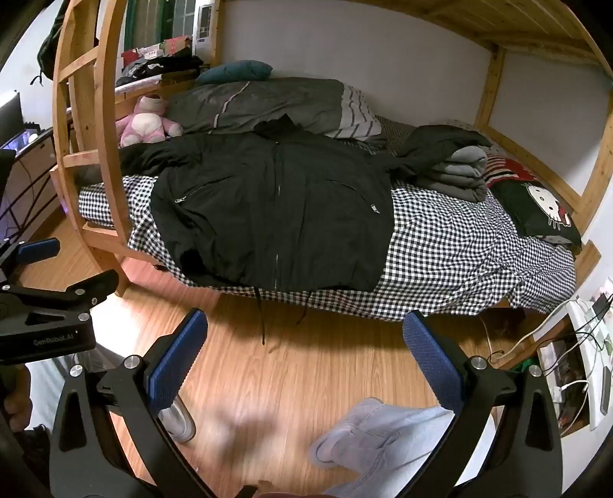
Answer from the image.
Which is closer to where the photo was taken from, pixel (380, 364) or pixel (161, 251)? pixel (161, 251)
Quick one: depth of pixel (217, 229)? 553 mm
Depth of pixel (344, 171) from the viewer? 663 mm
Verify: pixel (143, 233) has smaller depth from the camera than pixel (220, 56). yes
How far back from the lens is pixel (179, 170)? 617 mm
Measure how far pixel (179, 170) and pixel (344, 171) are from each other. 500 mm
